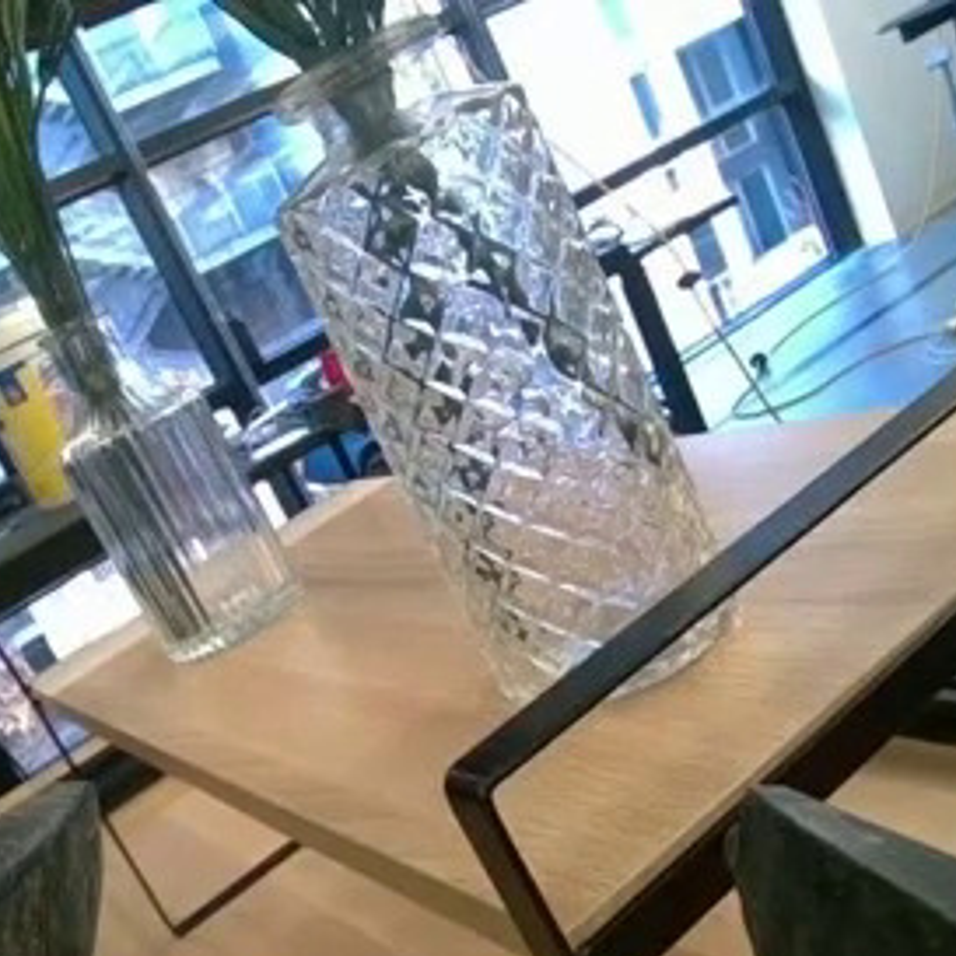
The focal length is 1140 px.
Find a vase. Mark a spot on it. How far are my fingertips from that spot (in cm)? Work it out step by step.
Where the fingertips would meet: pixel (435, 824), depth ≈ 10.9 cm
Vase: pixel (435, 243), depth ≈ 22.2 cm
Forward = object depth − fingertip depth = 22.2 − 10.9 = 11.3 cm
Right of the fingertips ≈ 1.1 cm
Down from the fingertips ≈ -9.5 cm
Total distance = √(forward² + right² + down²) = √(11.3² + 1.1² + (-9.5)²) = 14.8 cm
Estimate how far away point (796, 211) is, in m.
3.677
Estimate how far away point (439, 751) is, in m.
0.253
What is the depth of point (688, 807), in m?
0.188
